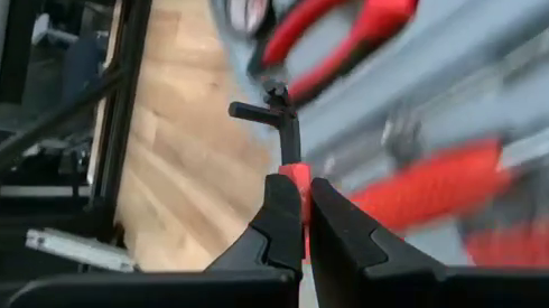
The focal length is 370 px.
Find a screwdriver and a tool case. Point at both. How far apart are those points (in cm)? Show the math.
Screwdriver: at (450, 183), depth: about 16.4 cm
Tool case: at (505, 59), depth: about 15.3 cm
Difference across the image: about 5.7 cm
Depth difference = 16.4 - 15.3 = 1.1 cm
Distance = sqrt(difference across the image^2 + depth difference^2) = sqrt(5.7^2 + 1.1^2) = 5.8 cm
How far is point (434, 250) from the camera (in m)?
0.169
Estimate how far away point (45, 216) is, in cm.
48.8
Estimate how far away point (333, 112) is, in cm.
22.6
